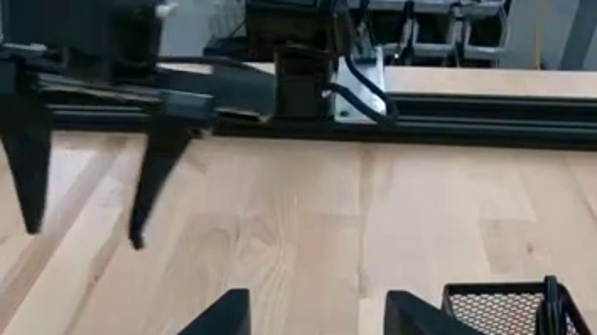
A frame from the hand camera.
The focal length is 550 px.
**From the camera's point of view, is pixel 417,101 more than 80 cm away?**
no

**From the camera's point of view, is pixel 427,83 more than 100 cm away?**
no

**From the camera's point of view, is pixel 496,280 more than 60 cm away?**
no

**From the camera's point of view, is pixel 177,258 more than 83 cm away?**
no

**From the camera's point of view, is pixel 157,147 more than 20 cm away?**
yes

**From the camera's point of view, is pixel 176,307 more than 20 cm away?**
yes

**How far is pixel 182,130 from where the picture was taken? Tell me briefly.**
Estimated at 27.0 cm.

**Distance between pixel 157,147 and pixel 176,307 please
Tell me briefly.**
Best guess: 13.7 cm.

